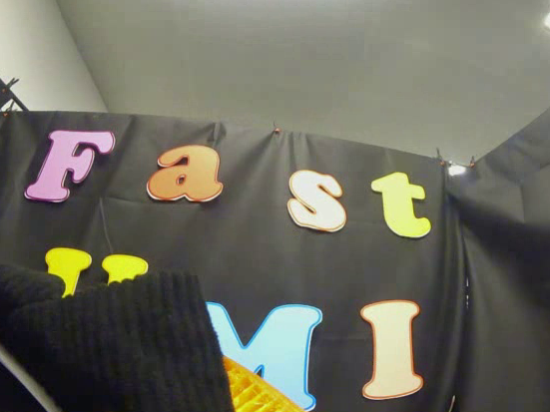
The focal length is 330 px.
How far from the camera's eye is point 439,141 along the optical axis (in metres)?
2.85

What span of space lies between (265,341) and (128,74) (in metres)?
2.55

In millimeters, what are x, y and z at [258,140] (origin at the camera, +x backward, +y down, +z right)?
(-1086, -258, -53)

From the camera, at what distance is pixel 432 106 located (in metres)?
2.45

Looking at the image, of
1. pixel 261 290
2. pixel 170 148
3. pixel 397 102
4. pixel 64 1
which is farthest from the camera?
pixel 397 102

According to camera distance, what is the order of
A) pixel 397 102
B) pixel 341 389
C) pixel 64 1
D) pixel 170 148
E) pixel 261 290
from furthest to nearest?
pixel 397 102
pixel 64 1
pixel 170 148
pixel 261 290
pixel 341 389

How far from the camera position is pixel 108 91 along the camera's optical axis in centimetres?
241.4

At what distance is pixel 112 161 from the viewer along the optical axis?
92.6cm

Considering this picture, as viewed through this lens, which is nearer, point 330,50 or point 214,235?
point 214,235

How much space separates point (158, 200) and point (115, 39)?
193.9cm

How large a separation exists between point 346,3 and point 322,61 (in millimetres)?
590

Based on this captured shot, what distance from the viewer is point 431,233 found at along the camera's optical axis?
88.9 centimetres

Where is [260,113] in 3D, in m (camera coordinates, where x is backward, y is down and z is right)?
(-2.758, -0.939, -0.107)

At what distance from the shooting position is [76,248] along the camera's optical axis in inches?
28.44

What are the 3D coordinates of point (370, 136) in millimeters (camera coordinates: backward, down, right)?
(-2923, -749, 939)

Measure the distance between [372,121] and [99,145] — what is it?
2.40 m

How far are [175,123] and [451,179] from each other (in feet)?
3.37

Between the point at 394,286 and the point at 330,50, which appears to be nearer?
the point at 394,286

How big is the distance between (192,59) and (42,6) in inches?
48.94

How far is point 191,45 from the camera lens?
205.1cm

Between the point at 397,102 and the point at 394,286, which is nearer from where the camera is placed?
the point at 394,286

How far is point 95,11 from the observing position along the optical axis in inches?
63.45

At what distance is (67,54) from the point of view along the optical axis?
1.73 metres
